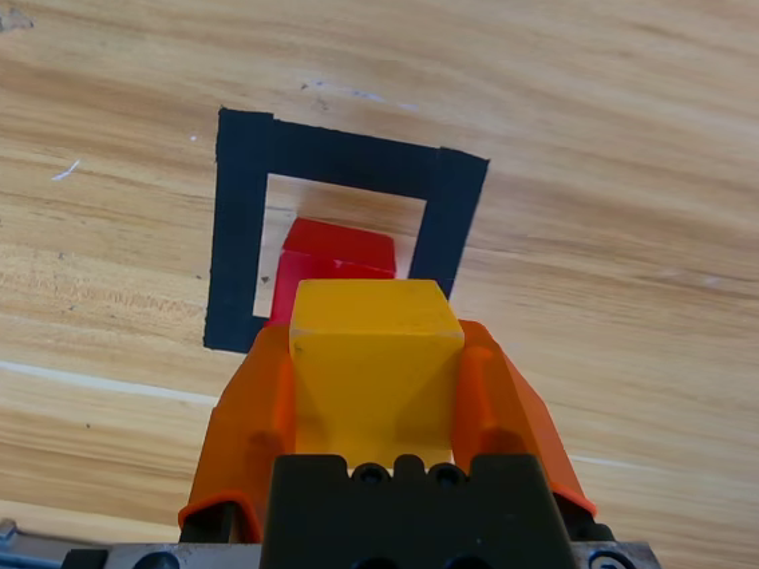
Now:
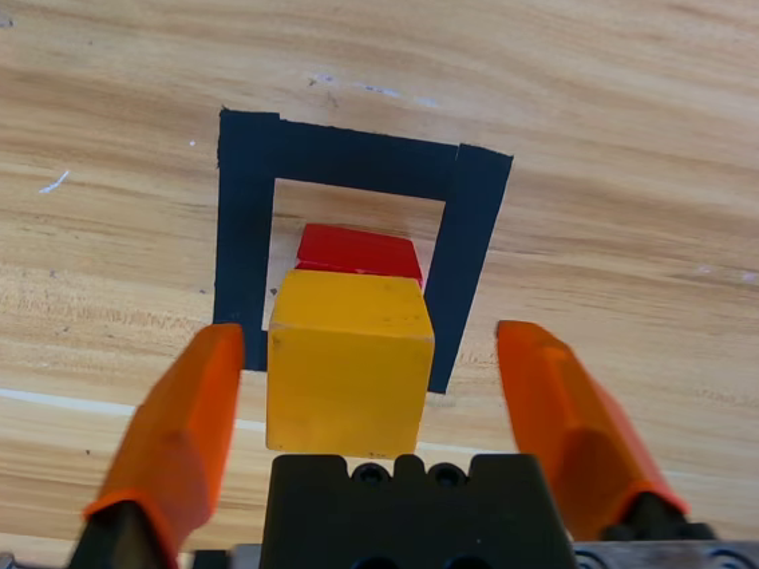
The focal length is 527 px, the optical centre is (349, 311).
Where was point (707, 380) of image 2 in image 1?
[672, 378]
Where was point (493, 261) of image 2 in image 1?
[469, 258]
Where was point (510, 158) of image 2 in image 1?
[487, 162]
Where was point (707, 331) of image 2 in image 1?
[671, 331]
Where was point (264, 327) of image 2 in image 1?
[256, 313]
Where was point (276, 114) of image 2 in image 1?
[270, 114]
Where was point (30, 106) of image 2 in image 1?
[45, 100]
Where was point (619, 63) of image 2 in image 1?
[587, 77]
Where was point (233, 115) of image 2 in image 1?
[231, 114]
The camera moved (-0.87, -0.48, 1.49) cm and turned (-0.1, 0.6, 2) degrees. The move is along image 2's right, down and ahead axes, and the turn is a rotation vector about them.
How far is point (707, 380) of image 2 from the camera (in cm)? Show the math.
In image 1: (672, 378)
Lens distortion: small
Without the rotation = (672, 378) rotated by (0.1, -0.6, -2) degrees = (666, 366)
Parallax in x = 666 - 707 = -41 px
Pixels from centre = 666 - 349 = 317 px
Depth = (focal length * move right - pixels from centre * move ahead) / parallax = (527 * (-0.87) - 317 * 1.49) / (-41) = (-458.49 - 472.33) / (-41) = -930.82 / (-41) = 22.7 cm
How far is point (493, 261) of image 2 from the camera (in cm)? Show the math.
In image 1: (469, 258)
Lens distortion: small
Without the rotation = (469, 258) rotated by (0.1, -0.6, -2) degrees = (461, 253)
Parallax in x = 461 - 493 = -32 px
Pixels from centre = 461 - 349 = 112 px
Depth = (focal length * move right - pixels from centre * move ahead) / parallax = (527 * (-0.87) - 112 * 1.49) / (-32) = (-458.49 - 166.88) / (-32) = -625.37 / (-32) = 19.5 cm
